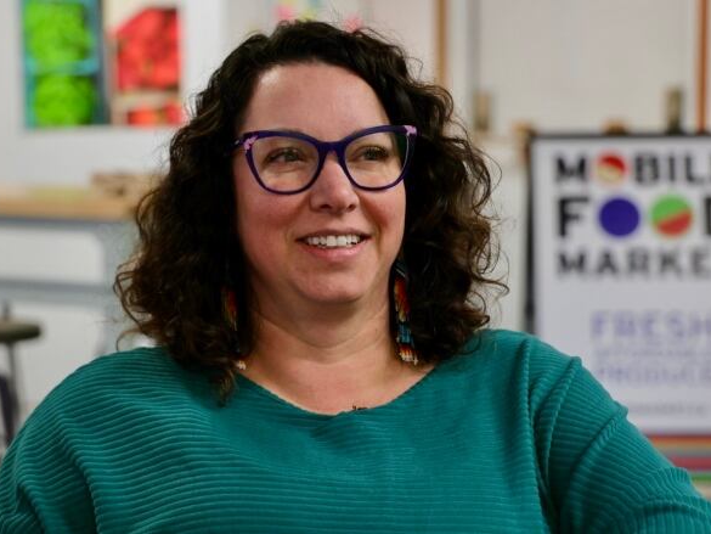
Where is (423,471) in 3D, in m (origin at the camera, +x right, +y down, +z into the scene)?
(0.07, 0.21, 1.35)

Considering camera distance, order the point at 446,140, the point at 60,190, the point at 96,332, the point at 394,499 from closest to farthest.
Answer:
the point at 394,499, the point at 446,140, the point at 60,190, the point at 96,332

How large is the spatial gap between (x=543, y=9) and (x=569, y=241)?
304 centimetres

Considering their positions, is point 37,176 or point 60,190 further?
point 37,176

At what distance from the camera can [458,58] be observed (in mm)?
6497

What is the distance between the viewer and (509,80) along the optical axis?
20.9ft

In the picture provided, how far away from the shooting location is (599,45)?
20.0 feet

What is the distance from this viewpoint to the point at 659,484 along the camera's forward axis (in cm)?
133

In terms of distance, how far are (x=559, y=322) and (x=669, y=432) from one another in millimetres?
418

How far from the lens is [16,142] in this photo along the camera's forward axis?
211 inches

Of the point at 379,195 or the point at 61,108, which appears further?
the point at 61,108

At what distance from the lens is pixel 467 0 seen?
6477mm

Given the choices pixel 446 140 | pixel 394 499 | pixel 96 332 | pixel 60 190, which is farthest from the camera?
pixel 96 332

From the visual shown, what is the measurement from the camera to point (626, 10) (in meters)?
6.00

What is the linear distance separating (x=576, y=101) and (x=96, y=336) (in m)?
2.58

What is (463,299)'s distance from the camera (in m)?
1.58

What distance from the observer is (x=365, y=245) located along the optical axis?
4.66 ft

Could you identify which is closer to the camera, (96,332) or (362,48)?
(362,48)

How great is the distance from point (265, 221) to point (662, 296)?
88.1 inches

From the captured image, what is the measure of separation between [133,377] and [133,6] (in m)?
4.18

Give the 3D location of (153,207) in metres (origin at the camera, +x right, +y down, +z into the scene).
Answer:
(-0.25, -0.07, 1.57)

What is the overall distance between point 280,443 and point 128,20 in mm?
4295

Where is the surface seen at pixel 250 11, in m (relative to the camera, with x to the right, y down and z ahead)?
(-0.44, -1.07, 5.40)
